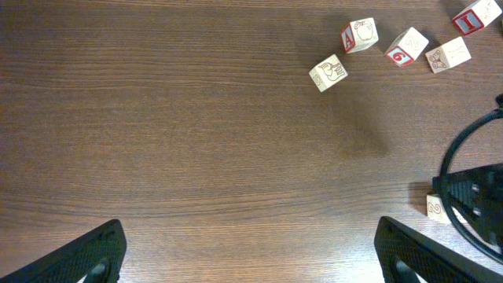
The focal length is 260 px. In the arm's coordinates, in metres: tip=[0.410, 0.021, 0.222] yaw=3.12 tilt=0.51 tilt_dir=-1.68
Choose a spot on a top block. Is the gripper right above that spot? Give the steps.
Top block: pixel (358, 34)
Going straight down, the gripper lands at: (242, 178)
Offset right in the picture ≈ 0.140 m
Offset up in the picture ≈ 0.178 m
Picture right, in the arm's axes = (cos(yaw), sin(yaw)) = (cos(3.12), sin(3.12)) = (-1.000, 0.022)
Picture up, in the arm's axes = (-sin(yaw), cos(yaw)) = (-0.022, -1.000)
Move = offset right × picture right + offset up × picture up = 0.140 × (-1.000, 0.022) + 0.178 × (-0.022, -1.000) = (-0.144, -0.175) m
Goal = tip + move = (0.410, 0.021) + (-0.144, -0.175) = (0.266, -0.154) m
Distance to move = √((-0.144)² + (-0.175)²) = 0.227 m
Lined up (within 0.02 m)? 0.227 ≥ 0.02, so no
